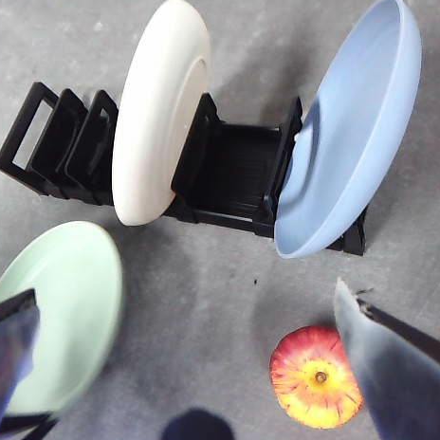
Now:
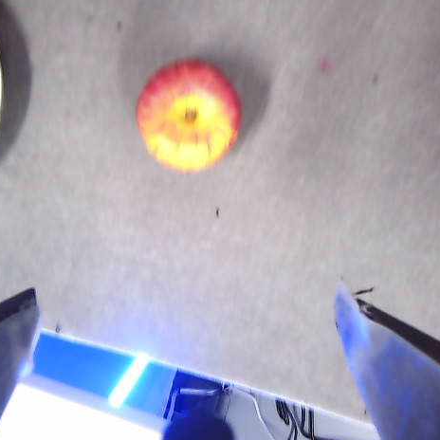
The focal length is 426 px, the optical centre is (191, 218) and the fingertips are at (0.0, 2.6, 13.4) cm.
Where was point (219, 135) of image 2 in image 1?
[348, 401]
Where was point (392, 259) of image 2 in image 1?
out of view
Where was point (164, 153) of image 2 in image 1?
[295, 412]
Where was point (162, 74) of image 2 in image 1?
[295, 337]
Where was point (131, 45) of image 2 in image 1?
[265, 299]
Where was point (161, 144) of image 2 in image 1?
[293, 403]
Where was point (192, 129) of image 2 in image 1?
[323, 392]
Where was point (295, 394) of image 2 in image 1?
out of view
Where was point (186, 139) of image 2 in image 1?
[316, 402]
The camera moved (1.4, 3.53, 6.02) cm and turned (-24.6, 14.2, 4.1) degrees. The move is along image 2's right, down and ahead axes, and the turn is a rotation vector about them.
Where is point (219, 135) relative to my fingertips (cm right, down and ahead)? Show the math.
In image 1: (348, 401)
Lens distortion: small
Corrected for the turn = (348, 401) rotated by (24.6, -14.2, -4.1) degrees = (232, 196)
Shift in y = 196 − 135 = 61 px
Pixels from centre = 196 − 218 = -22 px
Depth = (focal length × move down − pixels from centre × move ahead) / shift = (426 × 3.53 − (-22) × 6.02) / 61 = (1503.78 − (-132.44)) / 61 = 1636.22 / 61 = 26.8 cm
Right of the camera = (x − centre x) × depth / focal length = (219 − 191) × 26.8 / 426 = 1.8 cm
Down from the camera = (y − centre y) × depth / focal length = (135 − 218) × 26.8 / 426 = -5.2 cm
Offset = (right, down, depth) − fingertips = (1.8, -5.2, 26.8) − (0.0, 2.6, 13.4) = (1.8, -7.8, 13.4) cm
Is that point where the fingertips would close? no
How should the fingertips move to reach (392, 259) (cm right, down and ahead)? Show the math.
In image 1: out of view, so can't triangulate
Estimated depth ≈ 31.5 cm
Right of the camera ≈ 14.7 cm
Down from the camera ≈ 3.0 cm
Offset = (right, down, depth) − fingertips = (14.7, 3.0, 31.5) − (0.0, 2.6, 13.4) = (14.7, 0.4, 18.1) cm
Is that point where the fingertips would close? no
